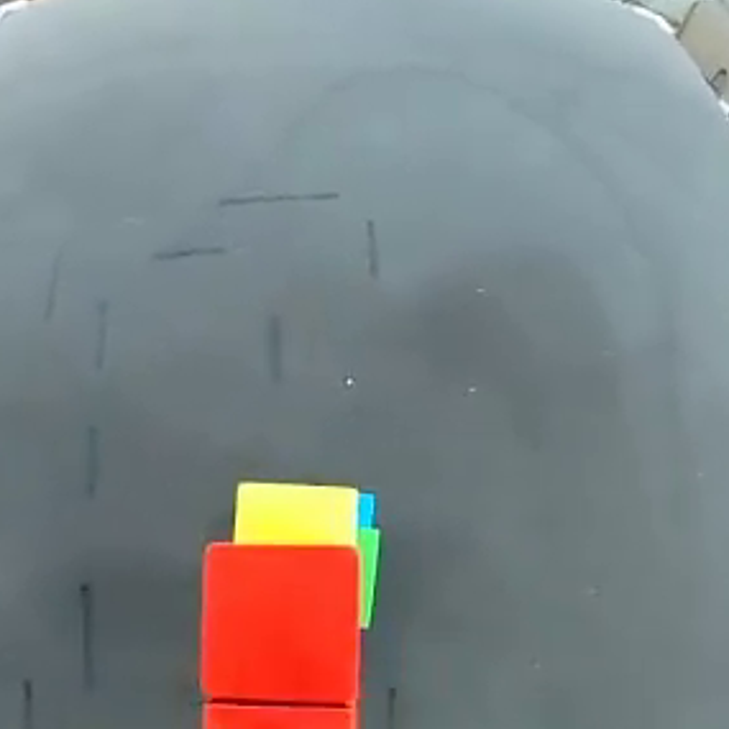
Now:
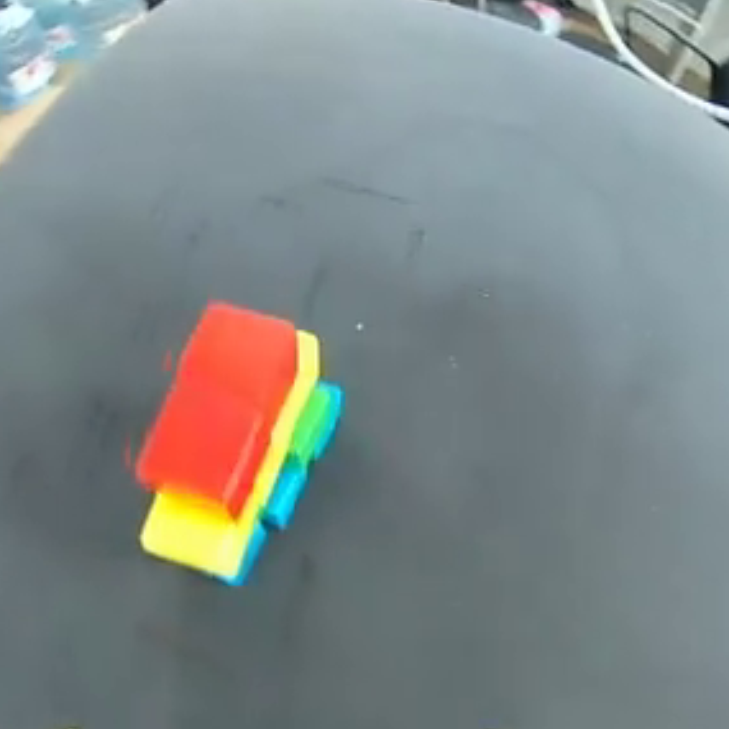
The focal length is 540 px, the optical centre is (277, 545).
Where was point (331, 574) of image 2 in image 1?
[420, 694]
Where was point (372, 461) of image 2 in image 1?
[423, 548]
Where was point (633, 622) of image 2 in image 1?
[727, 605]
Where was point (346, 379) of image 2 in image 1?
[358, 455]
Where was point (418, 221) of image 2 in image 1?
[362, 216]
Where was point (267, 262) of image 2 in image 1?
[203, 331]
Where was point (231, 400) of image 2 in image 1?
[304, 676]
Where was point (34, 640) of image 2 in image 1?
out of view
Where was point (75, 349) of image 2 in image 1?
[17, 522]
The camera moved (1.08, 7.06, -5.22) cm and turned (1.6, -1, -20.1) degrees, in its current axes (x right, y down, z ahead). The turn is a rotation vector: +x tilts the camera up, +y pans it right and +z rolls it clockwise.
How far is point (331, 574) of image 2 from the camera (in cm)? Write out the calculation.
In image 1: (420, 694)
Lens distortion: too large to triangulate
Depth by eye ≈ 26.1 cm
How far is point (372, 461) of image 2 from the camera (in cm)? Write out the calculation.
In image 1: (423, 548)
Lens distortion: small
Without the rotation = (423, 548) rotated by (-1.6, 1, 20.1) degrees = (421, 615)
Shift in y = 615 − 461 = 154 px
Pixels from centre = 615 − 545 = 70 px
Depth = (focal length × move down − pixels from centre × move ahead) ÷ shift = (540 × 7.06 − 70 × (-5.22)) ÷ 154 = (3812.4 − (-365.4)) ÷ 154 = 4177.8 ÷ 154 = 27.1 cm
